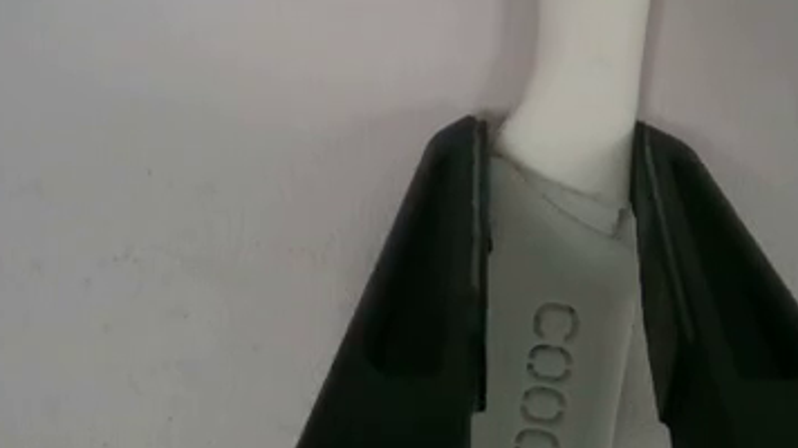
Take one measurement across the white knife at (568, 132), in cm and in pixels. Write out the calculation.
Physical size ≈ 2.2 cm
Endpoints: (503, 127), (630, 137)
Apparent size = √((630 − 503)² + (137 − 127)²) = 127 px
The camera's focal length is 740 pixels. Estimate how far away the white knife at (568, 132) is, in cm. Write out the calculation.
Distance from the camera = focal length × physical size / apparent size = 740 × 2.2 / 127 = 12.8 cm
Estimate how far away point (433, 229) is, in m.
0.10
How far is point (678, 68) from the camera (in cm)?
14.1
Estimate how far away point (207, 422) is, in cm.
13.9
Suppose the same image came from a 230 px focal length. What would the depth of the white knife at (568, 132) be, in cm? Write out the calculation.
Distance from the camera = focal length × physical size / apparent size = 230 × 2.2 / 127 = 4.0 cm
